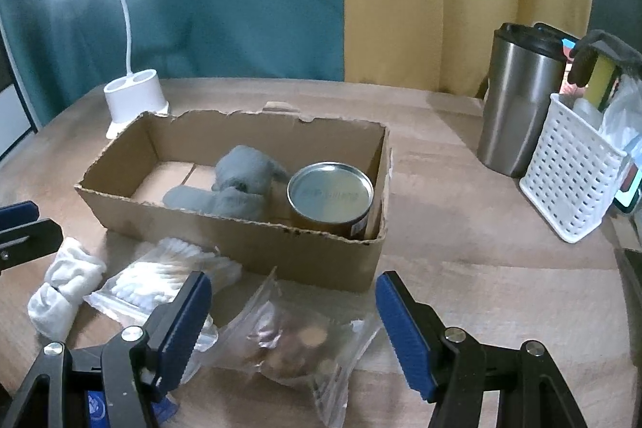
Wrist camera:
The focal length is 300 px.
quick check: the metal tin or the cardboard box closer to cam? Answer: The metal tin
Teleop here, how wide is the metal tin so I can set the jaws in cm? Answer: Around 5.3 centimeters
